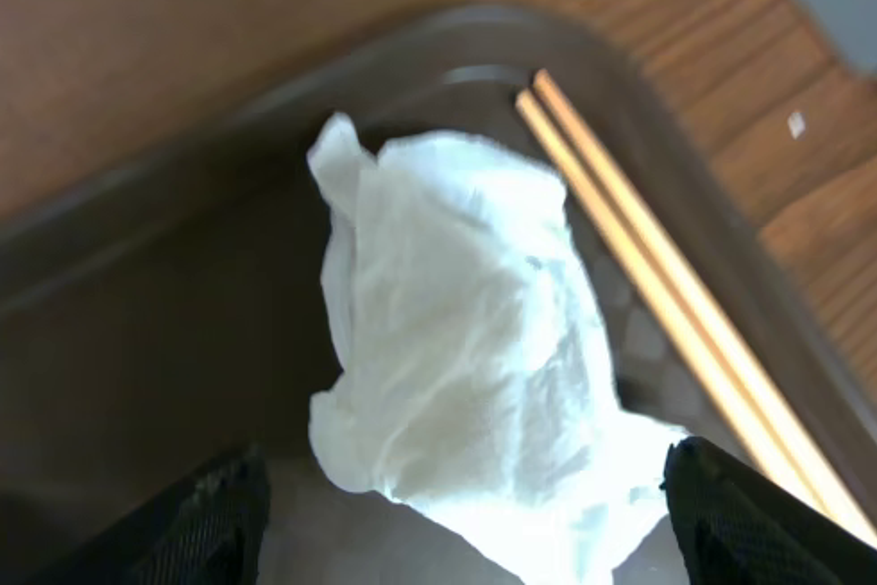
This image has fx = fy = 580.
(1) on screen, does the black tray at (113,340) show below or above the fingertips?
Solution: Above.
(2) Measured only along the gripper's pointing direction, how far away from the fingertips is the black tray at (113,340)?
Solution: Roughly 5.3 cm.
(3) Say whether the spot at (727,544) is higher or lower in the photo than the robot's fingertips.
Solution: Lower.
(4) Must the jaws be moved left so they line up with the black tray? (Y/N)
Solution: Y.
